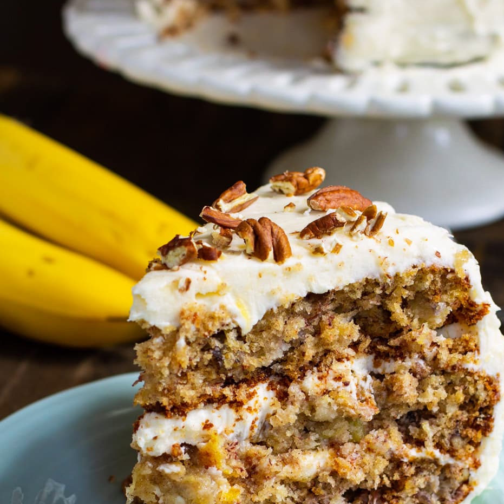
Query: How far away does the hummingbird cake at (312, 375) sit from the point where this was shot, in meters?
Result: 0.496 meters
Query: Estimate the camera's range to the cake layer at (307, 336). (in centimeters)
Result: 49.0 centimeters
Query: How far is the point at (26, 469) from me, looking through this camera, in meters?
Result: 0.517 meters
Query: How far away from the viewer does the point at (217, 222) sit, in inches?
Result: 19.3 inches
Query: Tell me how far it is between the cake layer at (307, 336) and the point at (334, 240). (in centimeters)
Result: 3.1 centimeters
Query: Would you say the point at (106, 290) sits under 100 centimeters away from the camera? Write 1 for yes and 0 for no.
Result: 1
